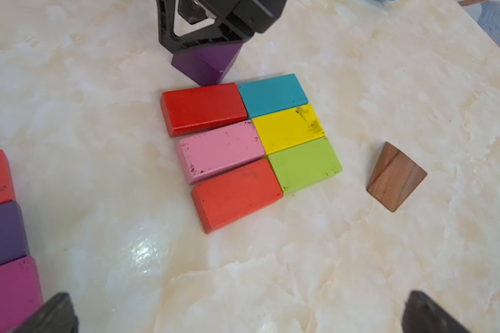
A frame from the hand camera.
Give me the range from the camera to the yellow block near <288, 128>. About 27.0 cm from the camera.
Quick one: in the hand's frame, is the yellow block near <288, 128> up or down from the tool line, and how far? Shift 3.8 cm down.
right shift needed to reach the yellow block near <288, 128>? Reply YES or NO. YES
